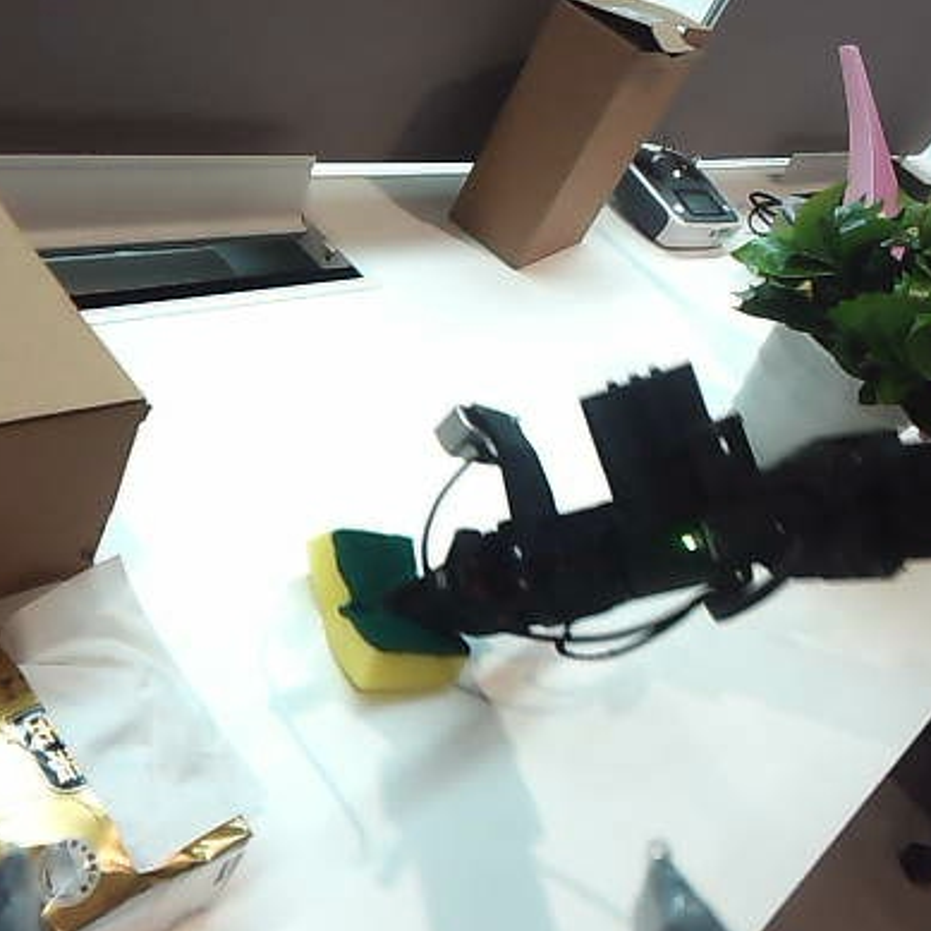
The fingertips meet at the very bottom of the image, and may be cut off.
Q: What's the distance from my viewpoint to the tissue pack at (51,802)? Give it in millimetres.
A: ~409 millimeters
Q: Camera view: the tissue pack at (51,802) left or right of the gripper?
A: left
